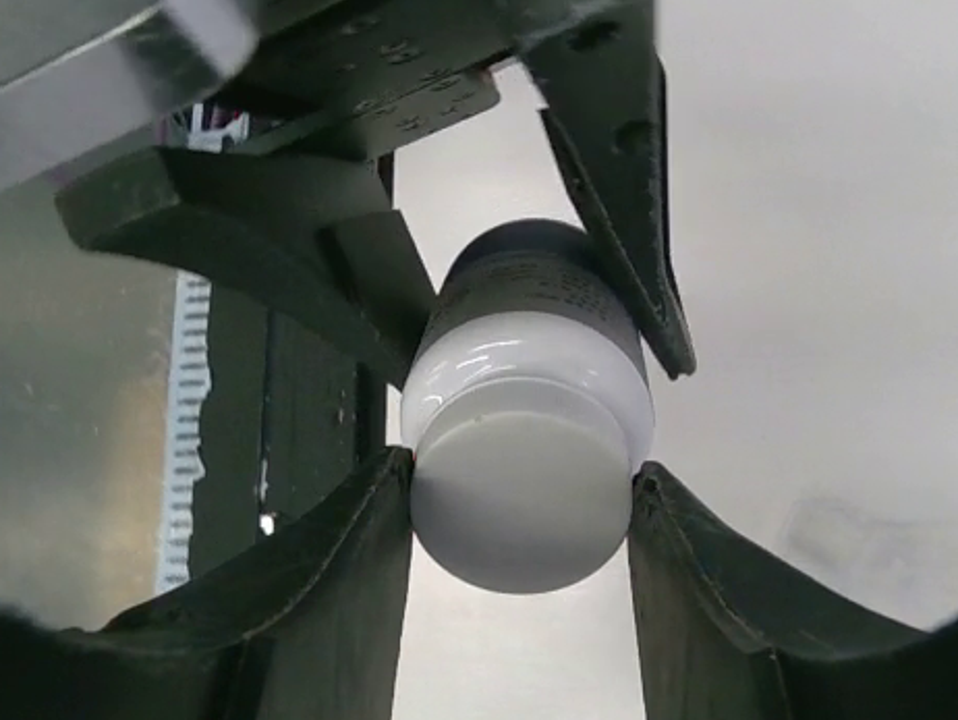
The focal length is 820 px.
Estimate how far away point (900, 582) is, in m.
0.420
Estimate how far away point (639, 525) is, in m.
0.130
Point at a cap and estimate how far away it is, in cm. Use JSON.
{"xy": [521, 482], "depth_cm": 13.8}
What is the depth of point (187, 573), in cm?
48.9
